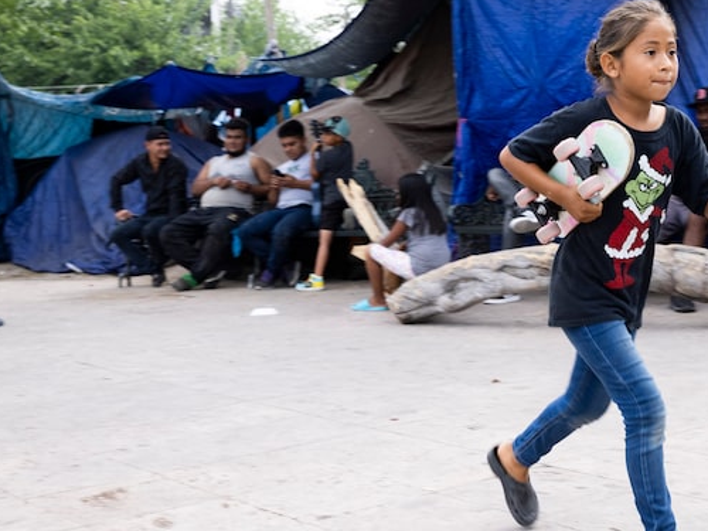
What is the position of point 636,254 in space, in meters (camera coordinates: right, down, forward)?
(0.85, -0.03, 3.72)

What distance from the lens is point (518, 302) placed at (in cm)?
1074

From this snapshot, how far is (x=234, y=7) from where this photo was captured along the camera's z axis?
65.1 metres

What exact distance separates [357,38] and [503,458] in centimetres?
982

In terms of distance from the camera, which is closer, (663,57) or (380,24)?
(663,57)

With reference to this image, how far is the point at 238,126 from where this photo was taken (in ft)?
44.2

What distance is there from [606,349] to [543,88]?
7576mm

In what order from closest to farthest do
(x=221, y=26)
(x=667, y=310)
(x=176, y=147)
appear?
1. (x=667, y=310)
2. (x=176, y=147)
3. (x=221, y=26)

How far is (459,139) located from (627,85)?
7.88 m

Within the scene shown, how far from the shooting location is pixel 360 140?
1367 cm

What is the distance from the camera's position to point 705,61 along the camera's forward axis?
33.5ft

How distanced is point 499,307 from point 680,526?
6.40m

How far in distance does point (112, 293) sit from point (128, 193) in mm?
3454

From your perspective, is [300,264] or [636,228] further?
[300,264]

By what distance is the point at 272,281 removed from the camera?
13.0 m

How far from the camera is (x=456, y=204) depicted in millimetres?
11630

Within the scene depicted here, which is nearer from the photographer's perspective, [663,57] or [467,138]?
[663,57]

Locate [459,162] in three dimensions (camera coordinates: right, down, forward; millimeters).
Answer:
(979, -959, 11559)

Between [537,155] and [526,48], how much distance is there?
753cm

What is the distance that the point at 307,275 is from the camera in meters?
13.9

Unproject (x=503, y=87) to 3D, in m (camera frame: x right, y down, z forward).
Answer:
(1.34, -1.60, 11.17)

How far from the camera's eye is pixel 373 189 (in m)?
13.1

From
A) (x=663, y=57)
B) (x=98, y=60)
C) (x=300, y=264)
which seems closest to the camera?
(x=663, y=57)
